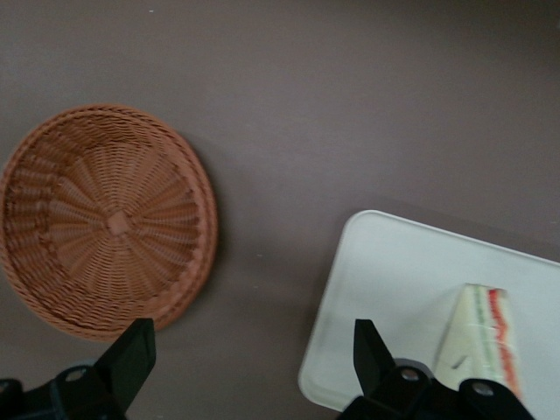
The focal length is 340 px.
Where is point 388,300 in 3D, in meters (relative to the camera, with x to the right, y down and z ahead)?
(0.135, 0.110, 0.433)

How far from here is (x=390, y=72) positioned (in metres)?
0.422

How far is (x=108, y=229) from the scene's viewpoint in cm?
45.9

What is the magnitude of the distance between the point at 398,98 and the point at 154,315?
40.7cm

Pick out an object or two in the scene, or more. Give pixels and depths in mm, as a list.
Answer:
- sandwich (478, 338): 393 mm
- empty basket (105, 220): 458 mm

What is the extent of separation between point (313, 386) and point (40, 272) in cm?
39.5

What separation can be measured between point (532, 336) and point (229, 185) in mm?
427

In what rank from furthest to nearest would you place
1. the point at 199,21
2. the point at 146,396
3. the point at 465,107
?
the point at 146,396
the point at 199,21
the point at 465,107

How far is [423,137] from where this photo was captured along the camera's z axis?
1.383 ft

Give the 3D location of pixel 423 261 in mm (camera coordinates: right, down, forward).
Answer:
(177, 59, 426)

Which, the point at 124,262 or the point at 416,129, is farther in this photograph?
the point at 124,262

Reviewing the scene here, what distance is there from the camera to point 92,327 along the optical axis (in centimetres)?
43.2

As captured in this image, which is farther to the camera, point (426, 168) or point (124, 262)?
point (124, 262)

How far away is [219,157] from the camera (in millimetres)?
449

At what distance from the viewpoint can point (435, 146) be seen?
1.380 ft

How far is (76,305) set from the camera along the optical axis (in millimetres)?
450

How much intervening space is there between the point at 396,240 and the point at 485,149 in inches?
6.09

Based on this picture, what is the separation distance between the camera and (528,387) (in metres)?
0.424
